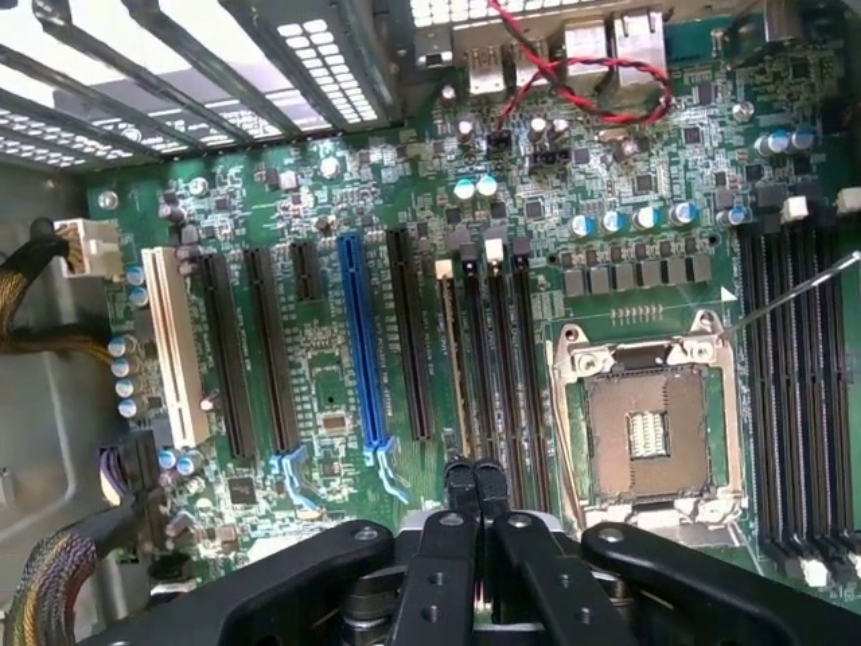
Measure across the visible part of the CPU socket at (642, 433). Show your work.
Physical size ≈ 6.9 cm
Endpoints: (577, 439), (739, 425)
Apparent size = √((739 − 577)² + (439 − 425)²) = 163 px
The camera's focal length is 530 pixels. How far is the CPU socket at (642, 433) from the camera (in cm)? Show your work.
Distance = focal length × physical size / apparent size = 530 × 6.9 / 163 = 22.4 cm
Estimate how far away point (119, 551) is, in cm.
21.3
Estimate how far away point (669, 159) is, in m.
0.216
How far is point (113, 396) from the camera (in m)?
0.240
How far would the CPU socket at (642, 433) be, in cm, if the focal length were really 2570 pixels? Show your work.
Distance = focal length × physical size / apparent size = 2570 × 6.9 / 163 = 108.8 cm
